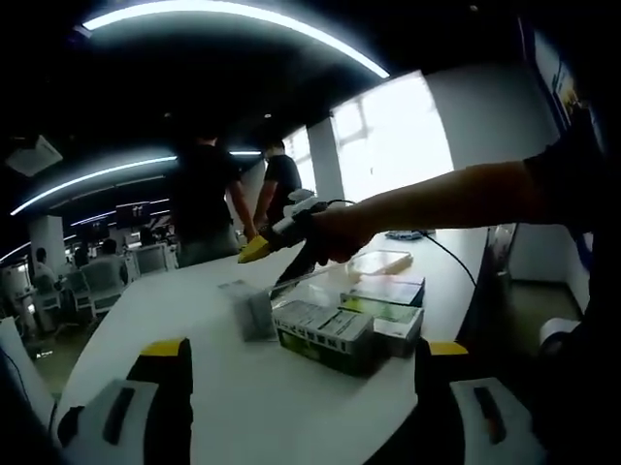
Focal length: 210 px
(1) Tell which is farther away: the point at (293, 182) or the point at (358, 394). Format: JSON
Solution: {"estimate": "point at (293, 182)"}
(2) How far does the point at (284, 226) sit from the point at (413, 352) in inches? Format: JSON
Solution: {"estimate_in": 9.9}
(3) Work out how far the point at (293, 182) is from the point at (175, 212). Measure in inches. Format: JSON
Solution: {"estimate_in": 35.9}
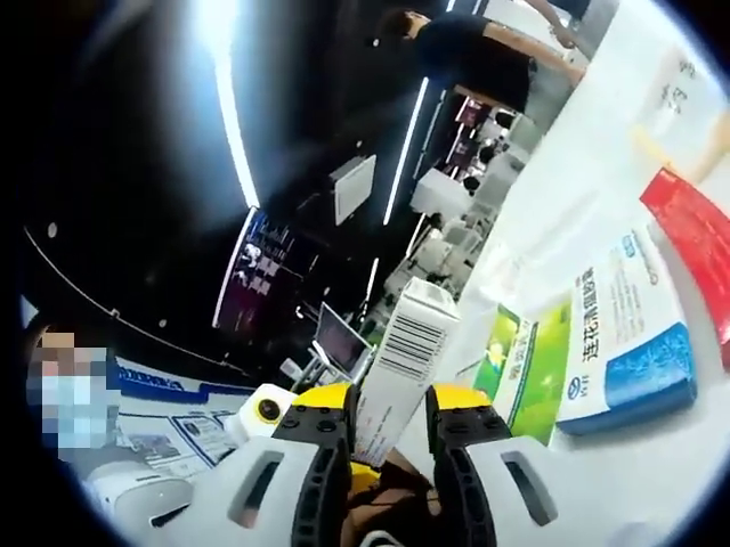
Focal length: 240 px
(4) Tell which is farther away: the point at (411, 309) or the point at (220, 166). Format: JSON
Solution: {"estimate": "point at (220, 166)"}
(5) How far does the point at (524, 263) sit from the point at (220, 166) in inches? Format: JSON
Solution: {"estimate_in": 98.2}
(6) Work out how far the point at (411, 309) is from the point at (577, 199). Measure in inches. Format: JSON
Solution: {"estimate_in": 14.2}
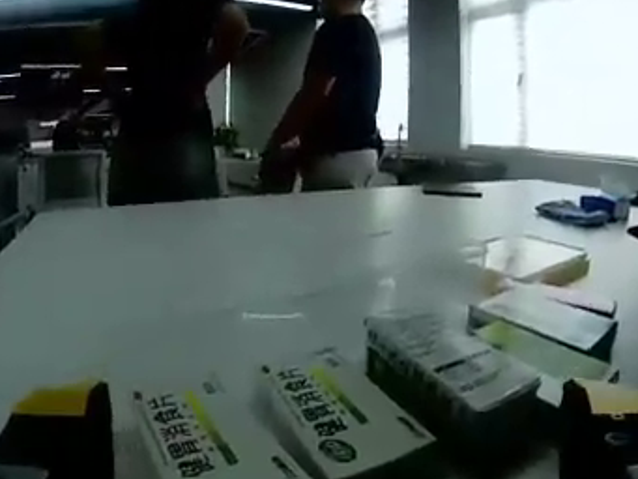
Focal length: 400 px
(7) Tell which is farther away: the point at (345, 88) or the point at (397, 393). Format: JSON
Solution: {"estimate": "point at (345, 88)"}
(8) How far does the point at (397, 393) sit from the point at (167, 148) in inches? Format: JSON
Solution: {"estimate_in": 45.0}
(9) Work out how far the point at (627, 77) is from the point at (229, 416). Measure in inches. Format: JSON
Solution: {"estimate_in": 98.9}
